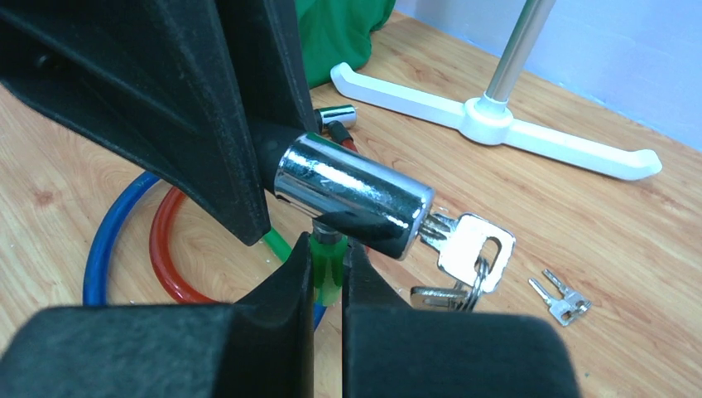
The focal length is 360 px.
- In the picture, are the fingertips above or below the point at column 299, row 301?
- above
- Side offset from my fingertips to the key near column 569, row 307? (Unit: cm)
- right 18 centimetres
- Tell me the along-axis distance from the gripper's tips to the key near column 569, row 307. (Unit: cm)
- roughly 3 centimetres
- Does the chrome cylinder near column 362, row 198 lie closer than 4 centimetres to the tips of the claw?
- nope
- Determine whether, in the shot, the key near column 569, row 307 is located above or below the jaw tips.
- below
